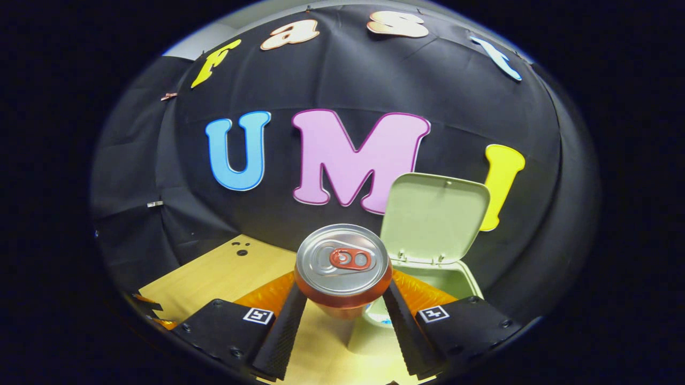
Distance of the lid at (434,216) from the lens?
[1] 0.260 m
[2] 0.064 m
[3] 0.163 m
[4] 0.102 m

1

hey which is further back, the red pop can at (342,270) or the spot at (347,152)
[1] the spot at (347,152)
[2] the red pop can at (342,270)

1

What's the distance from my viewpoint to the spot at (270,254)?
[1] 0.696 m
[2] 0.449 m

1

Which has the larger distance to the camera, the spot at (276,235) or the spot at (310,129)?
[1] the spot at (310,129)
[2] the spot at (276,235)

2

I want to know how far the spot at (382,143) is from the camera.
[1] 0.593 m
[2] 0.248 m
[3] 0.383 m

3

